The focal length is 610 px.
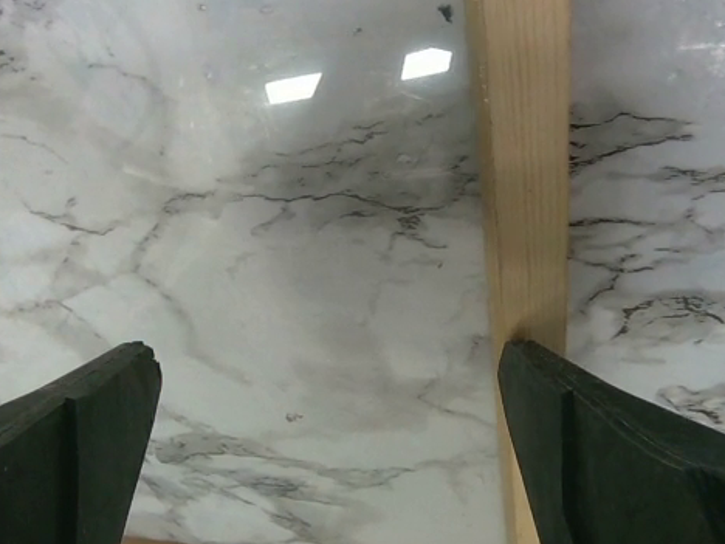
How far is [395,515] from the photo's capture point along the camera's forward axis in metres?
0.243

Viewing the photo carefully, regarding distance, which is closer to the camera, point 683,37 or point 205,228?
point 683,37

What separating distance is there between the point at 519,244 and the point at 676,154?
0.128ft

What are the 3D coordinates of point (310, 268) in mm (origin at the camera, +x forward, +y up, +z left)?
(178, 1, 15)

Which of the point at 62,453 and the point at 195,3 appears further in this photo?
the point at 195,3

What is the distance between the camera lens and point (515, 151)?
12.8cm

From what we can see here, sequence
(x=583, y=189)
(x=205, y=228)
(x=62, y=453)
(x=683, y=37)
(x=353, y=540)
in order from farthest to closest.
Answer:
(x=353, y=540)
(x=205, y=228)
(x=583, y=189)
(x=683, y=37)
(x=62, y=453)

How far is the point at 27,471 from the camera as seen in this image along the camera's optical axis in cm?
8.8

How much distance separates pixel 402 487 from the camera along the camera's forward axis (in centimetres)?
23.1

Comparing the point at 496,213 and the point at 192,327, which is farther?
the point at 192,327

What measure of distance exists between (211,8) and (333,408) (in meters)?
0.133

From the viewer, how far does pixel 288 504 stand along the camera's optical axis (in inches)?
10.12

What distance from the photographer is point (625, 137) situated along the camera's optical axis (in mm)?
135

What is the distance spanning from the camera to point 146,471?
26.9cm

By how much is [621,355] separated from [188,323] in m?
0.136

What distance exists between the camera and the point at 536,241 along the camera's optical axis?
13.7 centimetres

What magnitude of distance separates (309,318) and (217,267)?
0.032 meters

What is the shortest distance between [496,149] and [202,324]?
119 mm

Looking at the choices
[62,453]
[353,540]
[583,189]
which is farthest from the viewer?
[353,540]

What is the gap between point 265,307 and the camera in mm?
191

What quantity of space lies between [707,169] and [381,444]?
13.7cm

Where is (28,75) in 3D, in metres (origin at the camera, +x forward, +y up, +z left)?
(0.161, 0.053, 0.090)

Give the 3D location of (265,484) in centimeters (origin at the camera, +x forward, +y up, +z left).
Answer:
(25.2, -8.9, 4.0)
